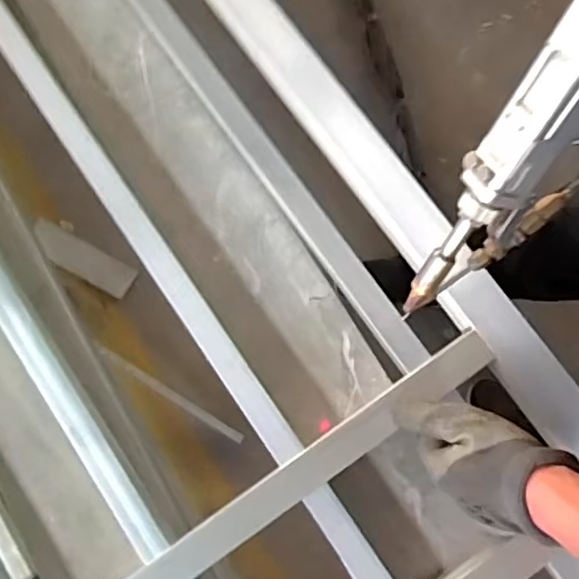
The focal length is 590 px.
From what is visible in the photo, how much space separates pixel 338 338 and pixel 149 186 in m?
0.23

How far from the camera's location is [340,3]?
4.379 ft

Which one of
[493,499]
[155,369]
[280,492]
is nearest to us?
[493,499]

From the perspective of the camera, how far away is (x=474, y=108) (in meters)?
1.29

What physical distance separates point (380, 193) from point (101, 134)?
0.921ft

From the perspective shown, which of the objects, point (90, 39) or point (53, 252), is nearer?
point (90, 39)

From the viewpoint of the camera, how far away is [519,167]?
352 millimetres

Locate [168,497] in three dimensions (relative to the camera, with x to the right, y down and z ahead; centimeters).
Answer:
(-11.6, 19.8, 56.1)

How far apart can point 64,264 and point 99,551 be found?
33.65 inches

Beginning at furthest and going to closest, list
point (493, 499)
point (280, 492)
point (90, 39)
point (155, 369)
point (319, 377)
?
point (155, 369) → point (90, 39) → point (319, 377) → point (280, 492) → point (493, 499)

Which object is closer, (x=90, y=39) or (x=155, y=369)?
(x=90, y=39)

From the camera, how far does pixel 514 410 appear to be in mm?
516

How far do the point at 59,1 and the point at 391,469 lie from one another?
58.4cm

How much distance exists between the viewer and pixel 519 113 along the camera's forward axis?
0.34 m

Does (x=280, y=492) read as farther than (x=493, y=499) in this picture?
Yes

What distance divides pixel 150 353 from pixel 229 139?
0.76 m

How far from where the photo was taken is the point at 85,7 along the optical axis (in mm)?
623

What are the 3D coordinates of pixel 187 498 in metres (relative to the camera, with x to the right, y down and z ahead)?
(-0.188, 0.385, 1.082)

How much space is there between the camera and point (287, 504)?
0.48 metres

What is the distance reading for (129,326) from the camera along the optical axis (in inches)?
49.86

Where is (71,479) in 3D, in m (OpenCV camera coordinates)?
(-0.202, 0.176, 0.545)

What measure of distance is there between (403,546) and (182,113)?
0.47 metres

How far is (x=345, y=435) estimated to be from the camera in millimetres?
497
